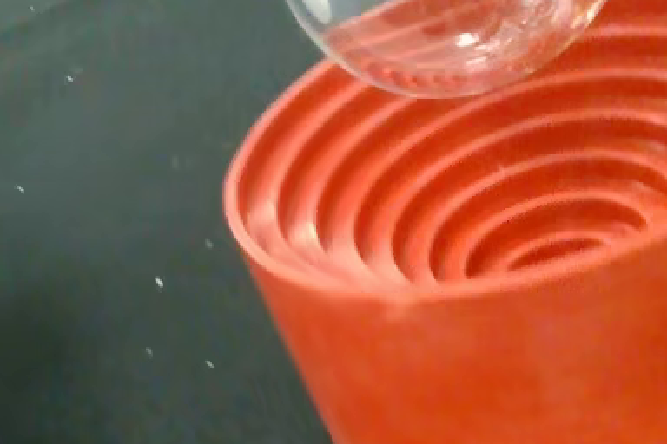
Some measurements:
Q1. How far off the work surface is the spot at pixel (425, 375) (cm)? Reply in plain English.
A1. Relative to the work surface, the height of the spot at pixel (425, 375) is 3.8 centimetres.

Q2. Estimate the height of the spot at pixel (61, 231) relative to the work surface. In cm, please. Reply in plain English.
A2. Measured up from the work surface, the spot at pixel (61, 231) is at 0.0 centimetres.

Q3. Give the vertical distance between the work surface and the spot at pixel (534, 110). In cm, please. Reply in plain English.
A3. Relative to the work surface, the height of the spot at pixel (534, 110) is 3.2 centimetres.

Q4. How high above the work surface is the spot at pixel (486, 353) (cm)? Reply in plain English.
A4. The spot at pixel (486, 353) is 4.2 centimetres above the work surface.

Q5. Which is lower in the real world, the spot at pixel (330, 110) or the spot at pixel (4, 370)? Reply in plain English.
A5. The one that's lower is the spot at pixel (4, 370).

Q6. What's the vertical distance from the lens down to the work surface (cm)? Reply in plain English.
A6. The camera is 13.1 centimetres above the work surface.

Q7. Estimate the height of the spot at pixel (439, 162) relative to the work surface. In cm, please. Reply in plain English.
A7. The spot at pixel (439, 162) is 3.0 centimetres above the work surface.

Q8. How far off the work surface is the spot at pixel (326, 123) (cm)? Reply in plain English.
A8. The spot at pixel (326, 123) is 4.4 centimetres above the work surface.

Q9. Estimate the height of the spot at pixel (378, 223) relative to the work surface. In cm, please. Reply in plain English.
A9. Measured up from the work surface, the spot at pixel (378, 223) is at 3.1 centimetres.

